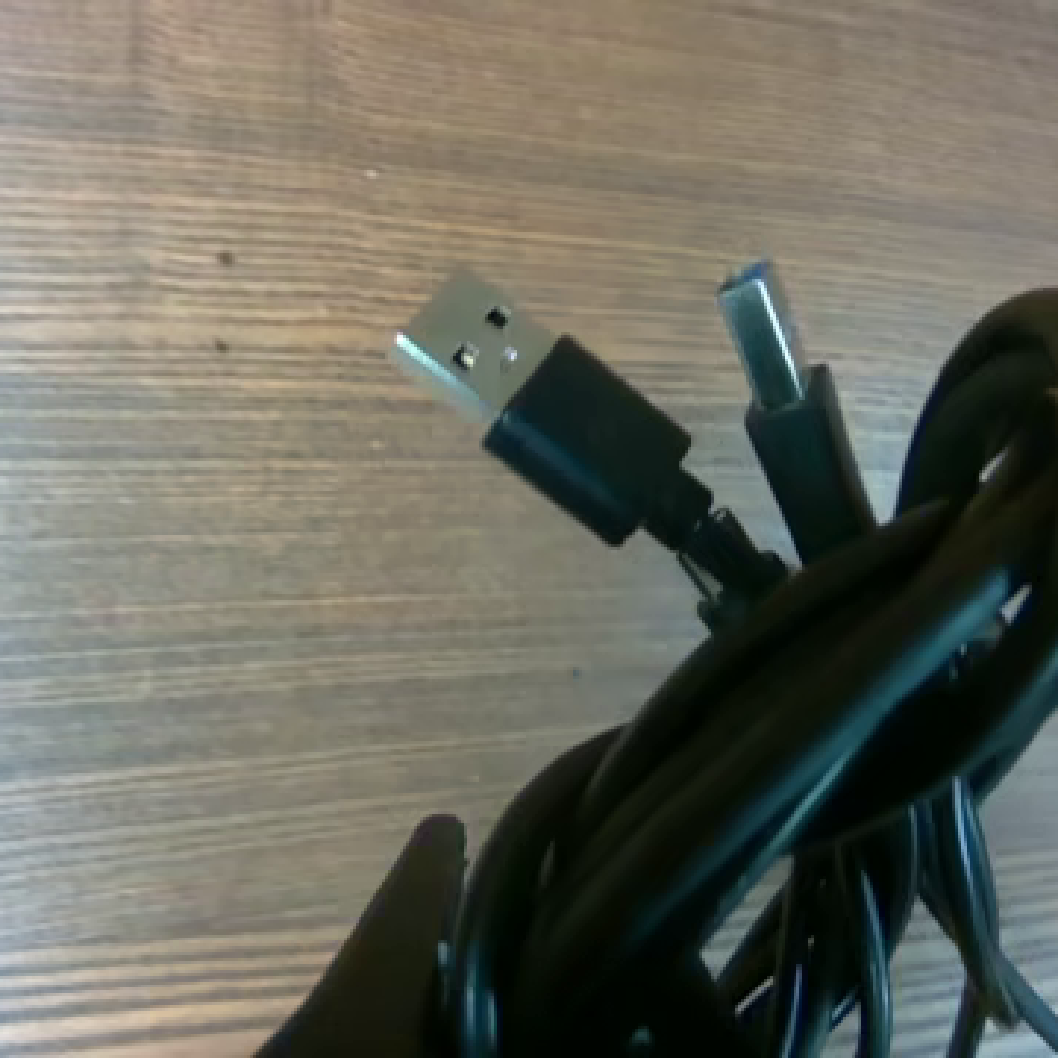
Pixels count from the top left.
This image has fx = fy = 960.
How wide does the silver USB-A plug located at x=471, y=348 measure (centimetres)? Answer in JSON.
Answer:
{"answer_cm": 1.3}
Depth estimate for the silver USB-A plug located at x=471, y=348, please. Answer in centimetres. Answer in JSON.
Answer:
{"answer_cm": 10.6}
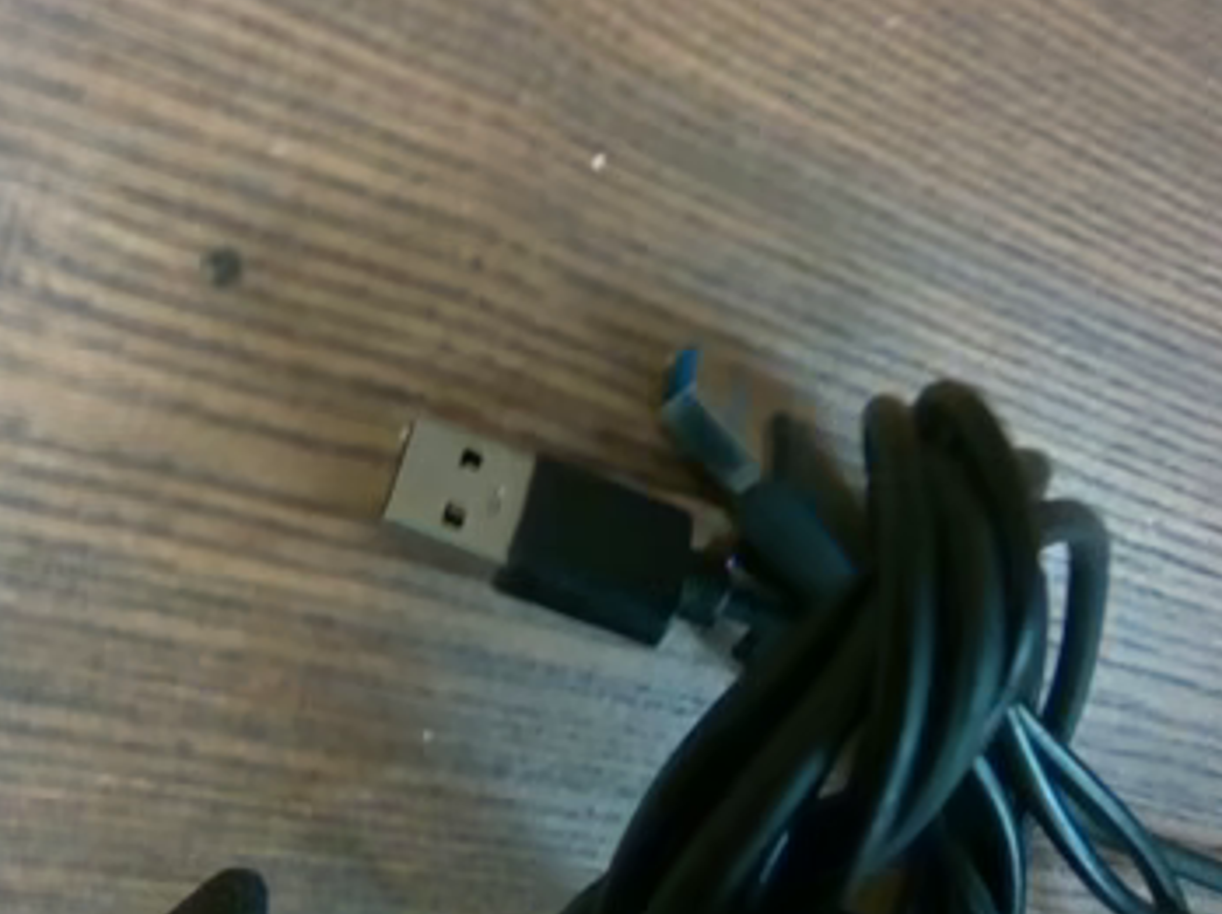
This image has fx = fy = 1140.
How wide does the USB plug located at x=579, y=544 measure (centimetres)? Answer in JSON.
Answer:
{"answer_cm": 1.4}
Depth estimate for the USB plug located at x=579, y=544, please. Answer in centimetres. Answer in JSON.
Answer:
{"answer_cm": 11.2}
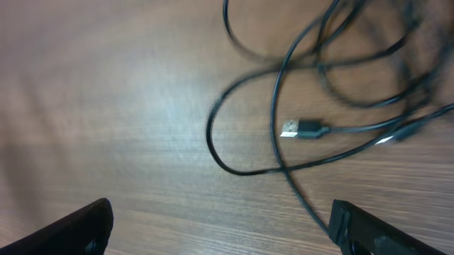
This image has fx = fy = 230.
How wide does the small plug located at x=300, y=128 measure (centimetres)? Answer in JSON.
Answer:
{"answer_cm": 1.4}
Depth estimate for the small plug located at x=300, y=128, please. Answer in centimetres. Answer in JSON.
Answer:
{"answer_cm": 17.5}
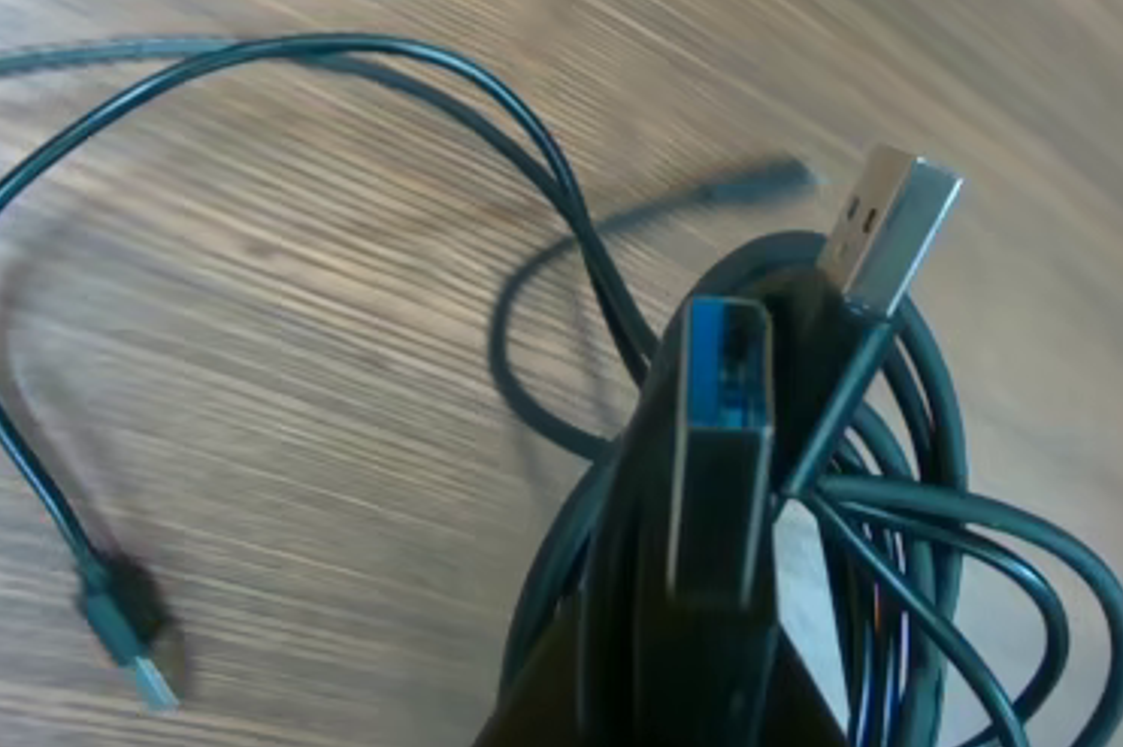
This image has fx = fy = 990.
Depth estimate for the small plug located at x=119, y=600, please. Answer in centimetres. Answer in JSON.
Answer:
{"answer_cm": 19.2}
